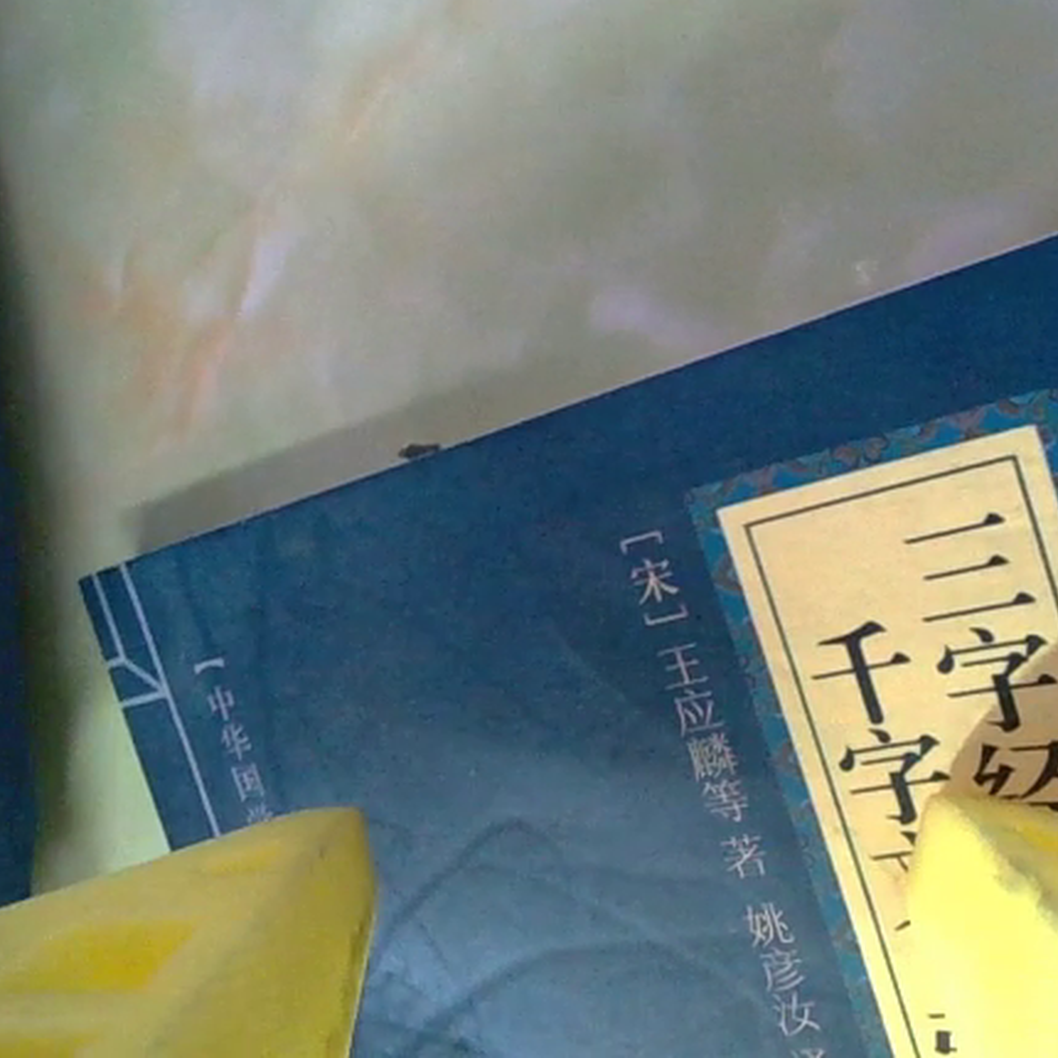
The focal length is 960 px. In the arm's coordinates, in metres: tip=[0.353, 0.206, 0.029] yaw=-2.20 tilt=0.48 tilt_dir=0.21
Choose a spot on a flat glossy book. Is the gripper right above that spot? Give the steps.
Flat glossy book: pixel (530, 643)
Where the gripper would land: (689, 791)
Gap right in the picture ≈ -0.018 m
Gap up in the picture ≈ 0.015 m
Picture right, in the arm's axes = (cos(yaw), sin(yaw)) = (cos(-2.20), sin(-2.20)) = (-0.589, -0.808)
Picture up, in the arm's axes = (-sin(yaw), cos(yaw)) = (0.808, -0.589)
Move = gap right × picture right + gap up × picture up = -0.018 × (-0.589, -0.808) + 0.015 × (0.808, -0.589) = (0.023, 0.006) m
New position = tip + move = (0.353, 0.206) + (0.023, 0.006) = (0.376, 0.212) m
Distance to move = √(0.023² + 0.006²) = 0.024 m
Lined up (within 0.02 m)? 0.024 ≥ 0.02, so no
